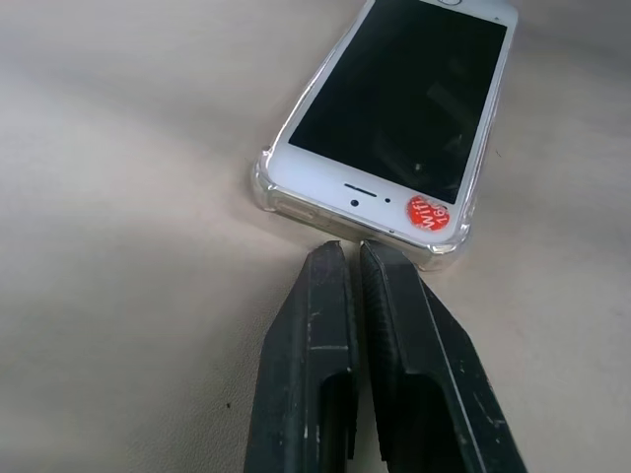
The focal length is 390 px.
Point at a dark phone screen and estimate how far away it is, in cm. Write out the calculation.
Position in the image: (405, 99)
Edges: (336, 63), (479, 115)
Size in pixels = √((479 - 336)² + (115 - 63)²) = 152 px
Physical size ≈ 4.9 cm
Depth = focal length · physical size / size in pixels = 390 · 4.9 / 152 = 12.6 cm
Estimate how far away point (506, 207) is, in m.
0.116
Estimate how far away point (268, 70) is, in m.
0.134
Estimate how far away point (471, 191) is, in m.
0.108
